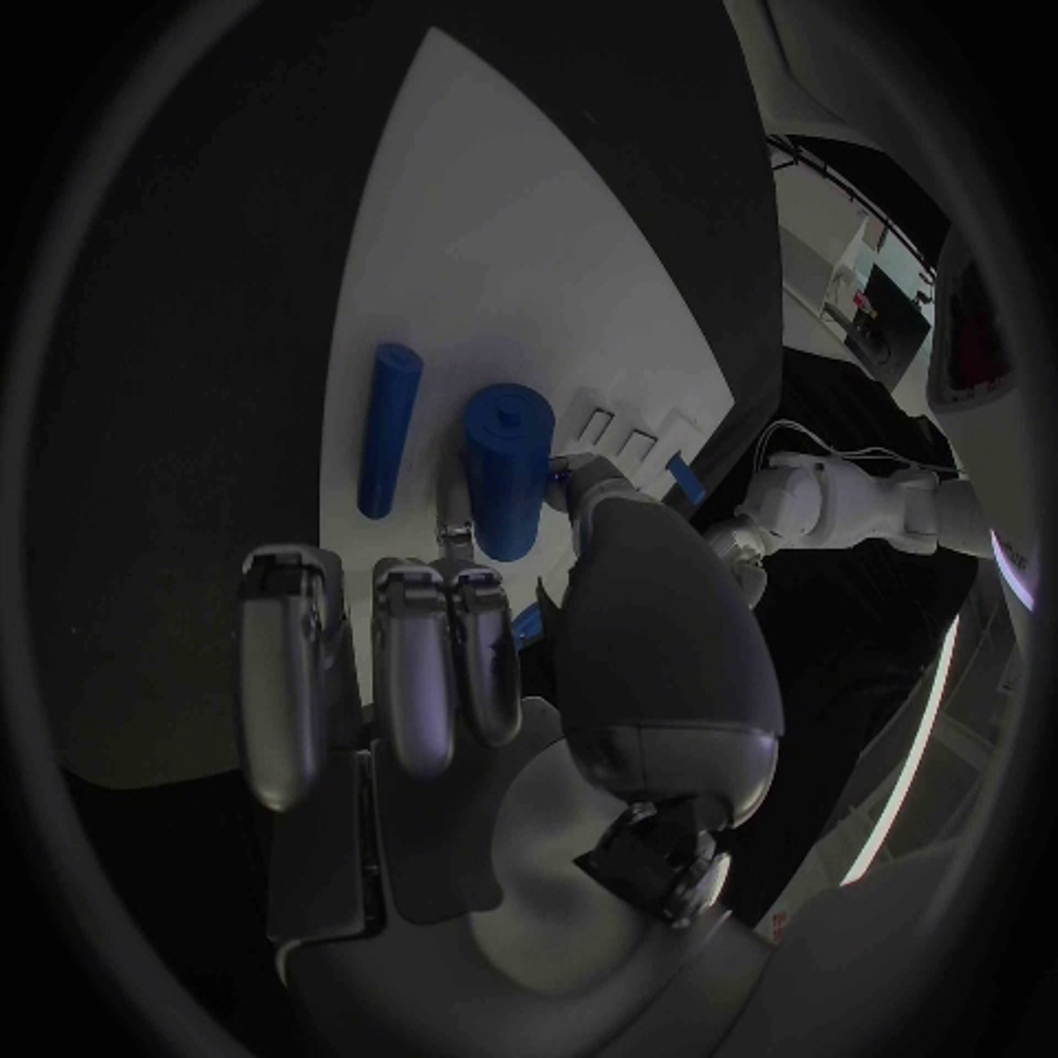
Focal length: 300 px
End to end, the thin blue peg seen at 391,426 spans about 49 millimetres.
Along the camera's viewing axis, the thin blue peg seen at 391,426 is 80 millimetres out.
A string stretched from the thin blue peg seen at 391,426 to the board seen at 510,243 would measure 58 millimetres.
